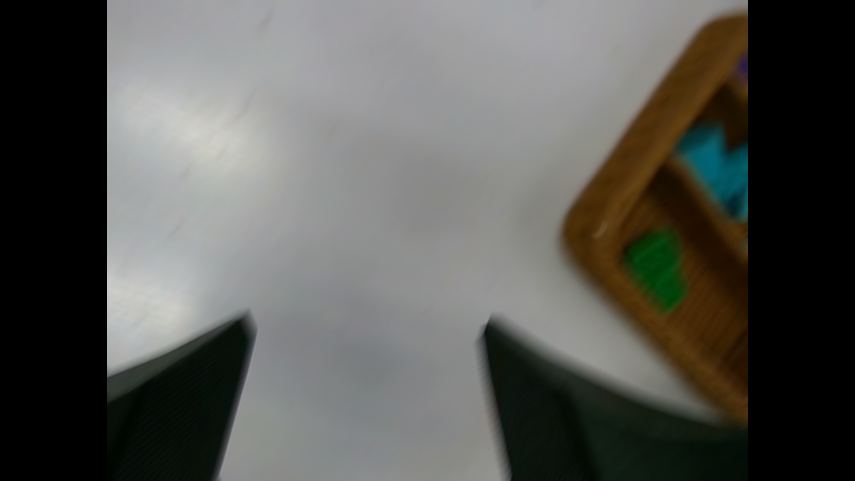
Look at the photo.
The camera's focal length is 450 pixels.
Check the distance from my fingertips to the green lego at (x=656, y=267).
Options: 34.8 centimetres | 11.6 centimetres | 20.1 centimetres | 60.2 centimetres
34.8 centimetres
